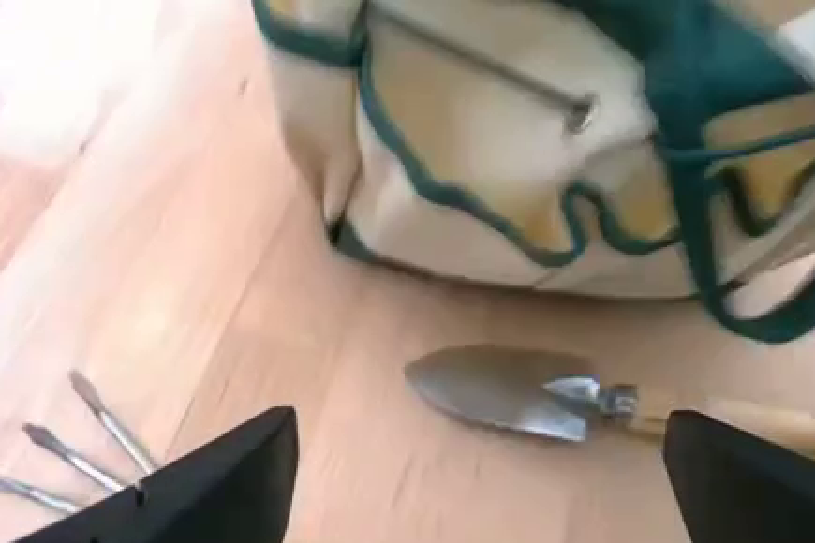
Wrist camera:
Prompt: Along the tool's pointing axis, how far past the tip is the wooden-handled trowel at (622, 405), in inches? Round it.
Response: The along-axis distance from the fingertips to the wooden-handled trowel at (622, 405) works out to 4 in.

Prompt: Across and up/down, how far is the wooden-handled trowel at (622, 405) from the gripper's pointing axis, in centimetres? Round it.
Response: To line the gripper up with the wooden-handled trowel at (622, 405) in its own frame, it should move 6 cm right and 4 cm down.

